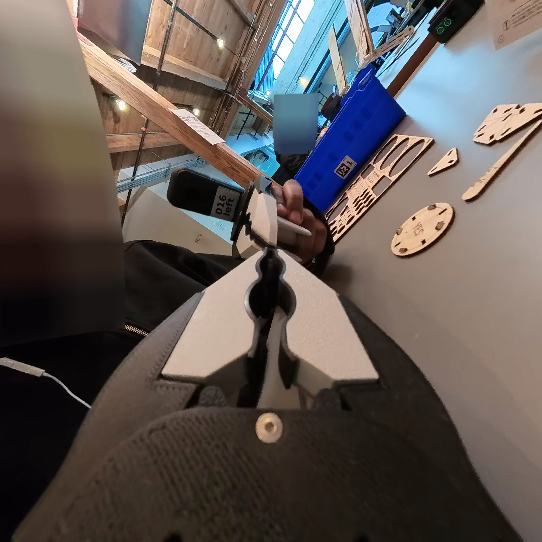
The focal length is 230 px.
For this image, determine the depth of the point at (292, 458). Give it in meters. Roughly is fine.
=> about 0.05 m
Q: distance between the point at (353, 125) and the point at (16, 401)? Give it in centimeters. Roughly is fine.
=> about 62 cm
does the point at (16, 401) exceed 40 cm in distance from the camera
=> no
